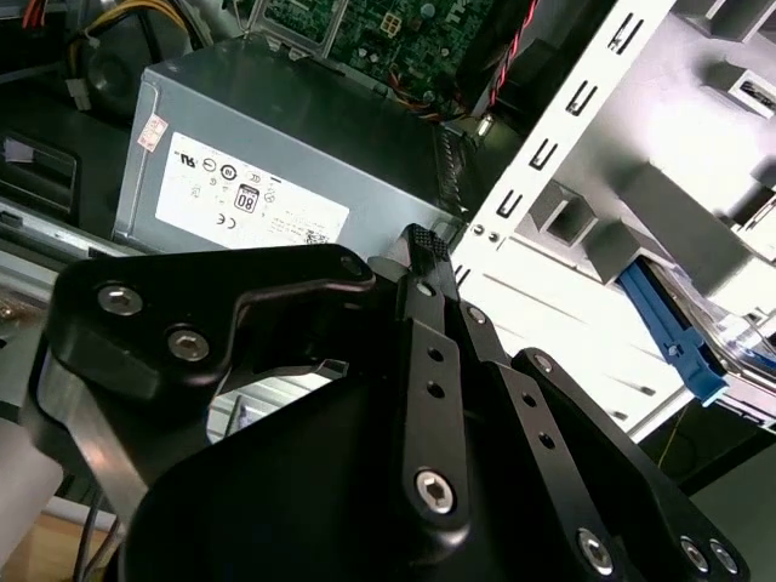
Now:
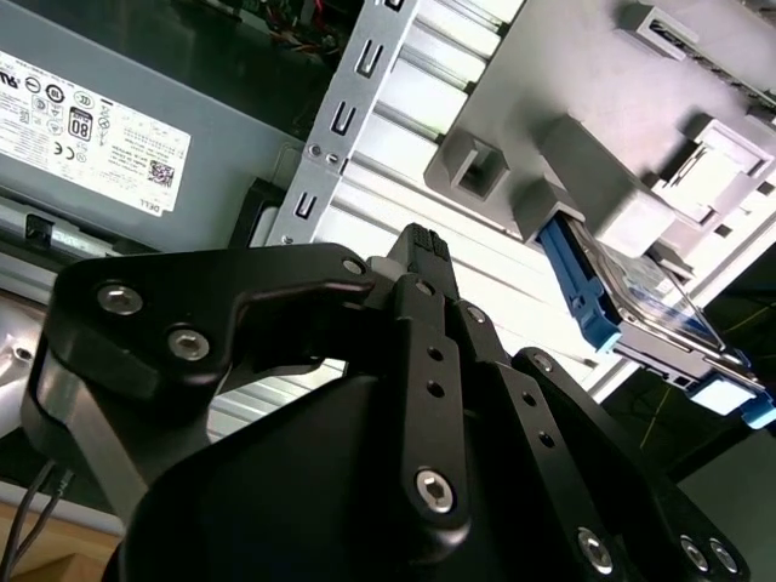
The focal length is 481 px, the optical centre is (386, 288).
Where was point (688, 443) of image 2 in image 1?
[707, 454]
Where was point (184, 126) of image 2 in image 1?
[345, 201]
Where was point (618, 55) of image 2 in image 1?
[703, 109]
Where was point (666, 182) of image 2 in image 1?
[741, 226]
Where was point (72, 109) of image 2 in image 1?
[241, 186]
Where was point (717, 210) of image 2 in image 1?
out of view
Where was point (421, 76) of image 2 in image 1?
hidden
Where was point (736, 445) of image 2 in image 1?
[758, 454]
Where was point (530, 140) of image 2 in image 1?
[611, 187]
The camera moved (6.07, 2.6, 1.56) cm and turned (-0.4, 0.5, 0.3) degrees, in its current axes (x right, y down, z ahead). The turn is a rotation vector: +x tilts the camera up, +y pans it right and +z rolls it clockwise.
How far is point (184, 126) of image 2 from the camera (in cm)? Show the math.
Same point in image 1: (345, 201)
Lens distortion: small
With the camera's turn undone = (345, 201) rotated by (0.4, -0.5, -0.3) degrees = (340, 198)
Shift in x = 340 - 184 = 156 px
Pixels from centre = 340 - 386 = -46 px
Depth = (focal length * move right - pixels from centre * move ahead) / shift = (481 * 6.07 - (-46) * 1.56) / 156 = (2919.67 - (-71.76)) / 156 = 2991.43 / 156 = 19.2 cm
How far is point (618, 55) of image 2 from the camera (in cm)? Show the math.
Same point in image 1: (703, 109)
Lens distortion: small
With the camera's turn undone = (703, 109) rotated by (0.4, -0.5, -0.3) degrees = (697, 105)
Shift in x = 697 - 618 = 79 px
Pixels from centre = 697 - 386 = 311 px
Depth = (focal length * move right - pixels from centre * move ahead) / shift = (481 * 6.07 - 311 * 1.56) / 79 = (2919.67 - 485.16) / 79 = 2434.51 / 79 = 30.8 cm
